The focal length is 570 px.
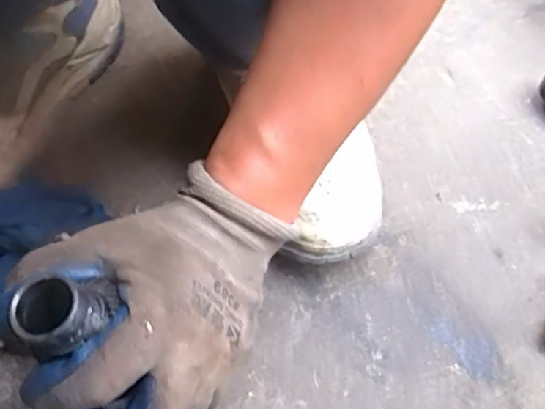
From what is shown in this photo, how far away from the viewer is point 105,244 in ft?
0.90

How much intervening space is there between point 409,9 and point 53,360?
224 millimetres

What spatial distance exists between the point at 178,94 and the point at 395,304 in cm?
29.0

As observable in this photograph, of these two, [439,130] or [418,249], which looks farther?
[439,130]

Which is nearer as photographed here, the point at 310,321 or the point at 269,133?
the point at 269,133

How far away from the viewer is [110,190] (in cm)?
52.0

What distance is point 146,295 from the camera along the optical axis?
0.26m

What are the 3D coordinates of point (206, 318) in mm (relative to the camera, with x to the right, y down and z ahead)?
(-31, 54, 265)

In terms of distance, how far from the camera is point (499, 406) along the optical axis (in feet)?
1.31

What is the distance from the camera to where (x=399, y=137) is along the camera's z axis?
0.53 meters

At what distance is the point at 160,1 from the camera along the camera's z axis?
0.40 metres

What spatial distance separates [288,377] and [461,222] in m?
0.20

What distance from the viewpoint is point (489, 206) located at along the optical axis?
483 millimetres

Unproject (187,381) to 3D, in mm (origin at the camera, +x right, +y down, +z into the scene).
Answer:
(-40, 84, 265)

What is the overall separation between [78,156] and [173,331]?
320 mm

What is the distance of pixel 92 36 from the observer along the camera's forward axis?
1.777 ft

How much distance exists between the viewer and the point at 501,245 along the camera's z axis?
46.5cm

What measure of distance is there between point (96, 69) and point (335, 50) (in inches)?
14.18

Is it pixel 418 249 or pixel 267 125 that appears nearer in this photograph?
pixel 267 125

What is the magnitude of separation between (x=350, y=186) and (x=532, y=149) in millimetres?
188

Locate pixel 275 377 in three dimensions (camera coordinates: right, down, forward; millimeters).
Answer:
(2, 132, 423)

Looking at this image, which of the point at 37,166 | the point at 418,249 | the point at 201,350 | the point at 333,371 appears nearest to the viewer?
the point at 201,350

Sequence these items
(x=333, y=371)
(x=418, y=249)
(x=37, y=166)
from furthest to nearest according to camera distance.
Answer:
(x=37, y=166), (x=418, y=249), (x=333, y=371)
